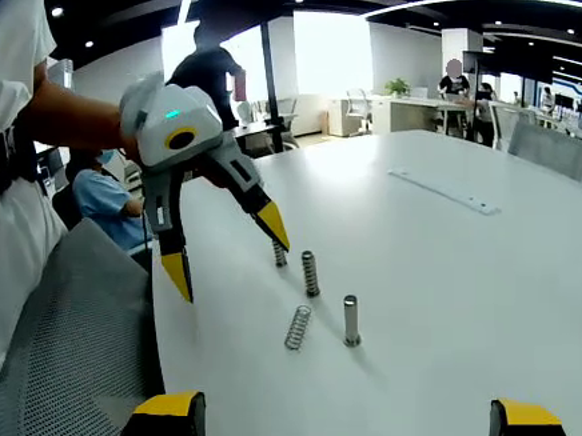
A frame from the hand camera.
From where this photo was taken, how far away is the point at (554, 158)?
682 mm
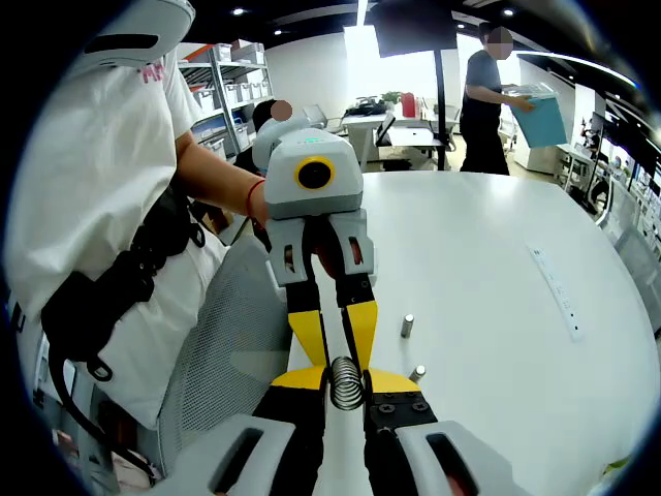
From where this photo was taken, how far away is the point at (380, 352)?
324 mm
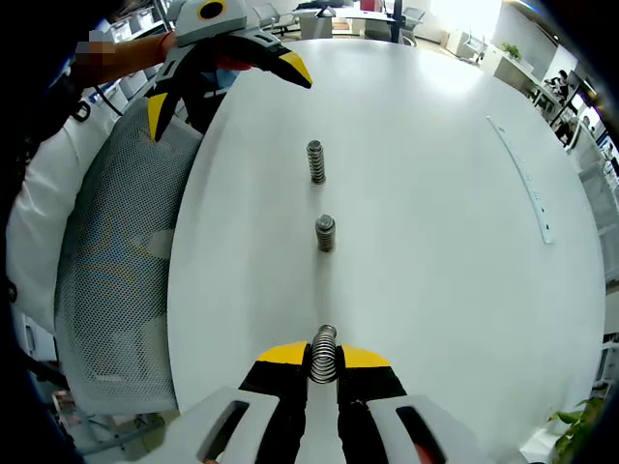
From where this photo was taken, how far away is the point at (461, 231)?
200 mm
